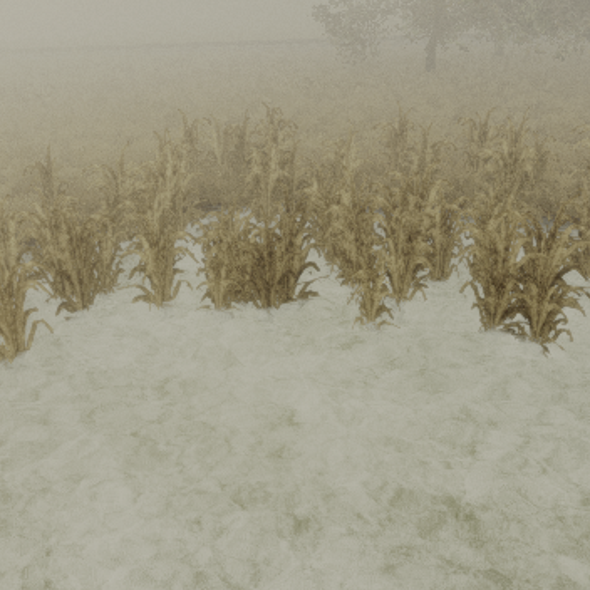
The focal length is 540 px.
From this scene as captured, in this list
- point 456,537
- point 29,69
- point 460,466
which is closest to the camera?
point 456,537

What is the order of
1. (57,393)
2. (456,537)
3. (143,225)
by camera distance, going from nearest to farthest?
(456,537) → (57,393) → (143,225)

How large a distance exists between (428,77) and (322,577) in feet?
71.8

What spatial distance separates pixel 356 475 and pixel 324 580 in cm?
115

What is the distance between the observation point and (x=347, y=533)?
5.30 meters

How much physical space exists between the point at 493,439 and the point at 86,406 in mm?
4584

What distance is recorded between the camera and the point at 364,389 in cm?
689

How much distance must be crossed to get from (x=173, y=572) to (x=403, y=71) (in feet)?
72.0

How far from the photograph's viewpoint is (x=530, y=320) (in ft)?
22.4

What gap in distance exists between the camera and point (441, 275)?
8.24m

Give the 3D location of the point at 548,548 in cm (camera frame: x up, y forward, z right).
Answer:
(-213, 526, 217)

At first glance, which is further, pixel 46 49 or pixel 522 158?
pixel 46 49

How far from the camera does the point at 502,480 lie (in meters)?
5.85

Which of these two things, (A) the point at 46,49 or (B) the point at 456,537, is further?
(A) the point at 46,49

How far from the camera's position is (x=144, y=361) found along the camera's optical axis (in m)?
7.13

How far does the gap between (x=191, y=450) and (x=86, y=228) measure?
310cm

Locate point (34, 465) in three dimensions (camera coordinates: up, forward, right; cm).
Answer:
(-173, 572, -274)

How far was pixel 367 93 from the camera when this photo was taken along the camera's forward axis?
19529 mm

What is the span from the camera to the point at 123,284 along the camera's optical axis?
334 inches

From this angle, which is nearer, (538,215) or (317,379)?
(317,379)

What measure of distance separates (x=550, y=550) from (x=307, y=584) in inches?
84.4

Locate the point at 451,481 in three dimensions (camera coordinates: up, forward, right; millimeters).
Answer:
(-1784, 5823, 1519)

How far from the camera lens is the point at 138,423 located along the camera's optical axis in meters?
6.29
